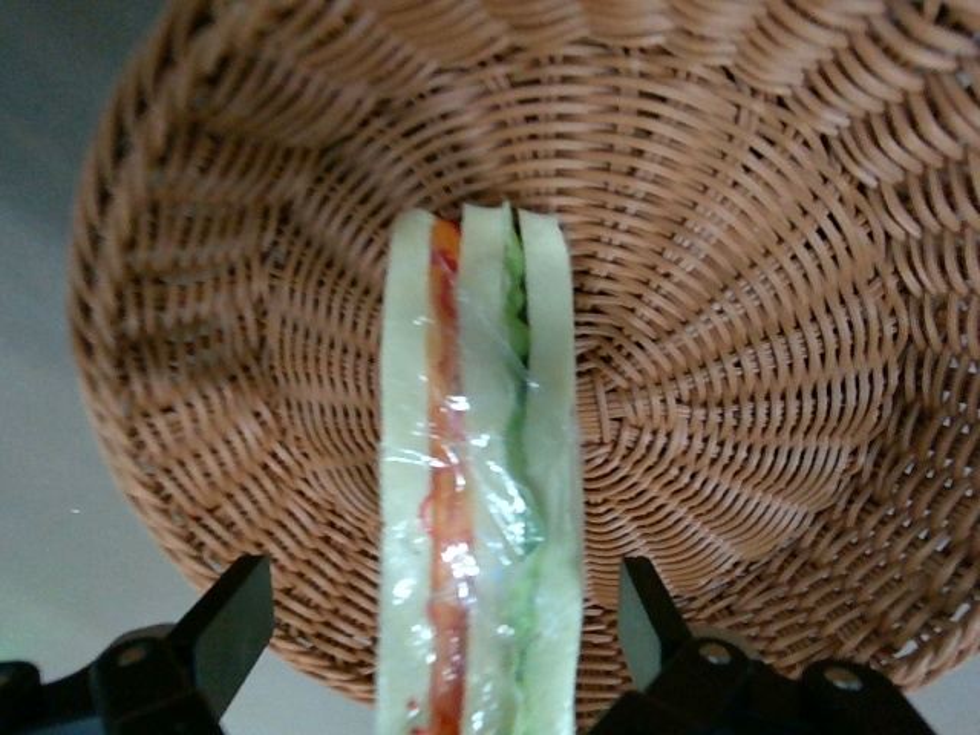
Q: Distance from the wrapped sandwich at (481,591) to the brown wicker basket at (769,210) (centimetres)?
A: 13.0 cm
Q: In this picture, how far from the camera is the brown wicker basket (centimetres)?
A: 16.8 cm
